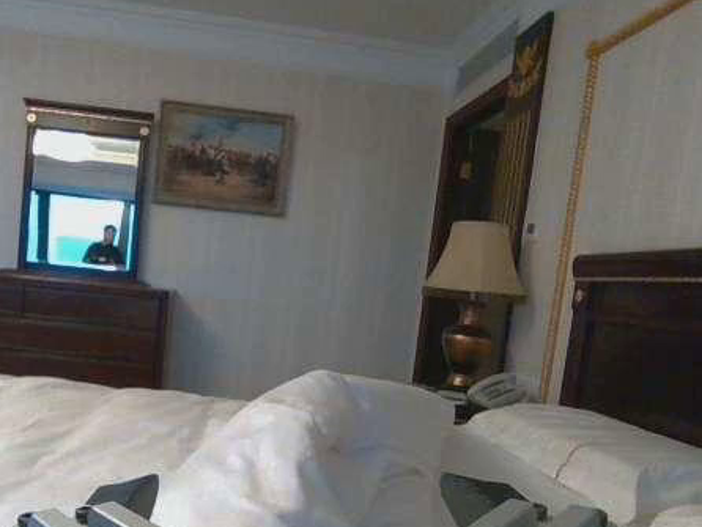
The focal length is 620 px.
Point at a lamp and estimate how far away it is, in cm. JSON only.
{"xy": [476, 269], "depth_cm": 241.6}
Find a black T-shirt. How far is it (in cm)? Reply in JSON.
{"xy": [98, 254], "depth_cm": 359.3}
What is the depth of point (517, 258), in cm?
266.3
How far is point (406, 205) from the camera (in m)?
3.746
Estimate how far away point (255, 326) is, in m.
3.741
